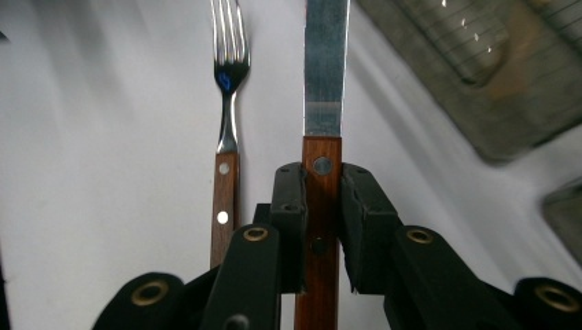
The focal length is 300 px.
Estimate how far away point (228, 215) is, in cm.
16.0
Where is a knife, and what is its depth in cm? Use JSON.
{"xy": [320, 266], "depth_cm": 8.7}
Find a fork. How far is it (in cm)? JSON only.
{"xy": [231, 43], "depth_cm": 20.0}
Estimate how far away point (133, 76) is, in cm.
20.4
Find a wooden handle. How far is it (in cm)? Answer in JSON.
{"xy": [225, 202], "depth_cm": 16.2}
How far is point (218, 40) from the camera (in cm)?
20.3
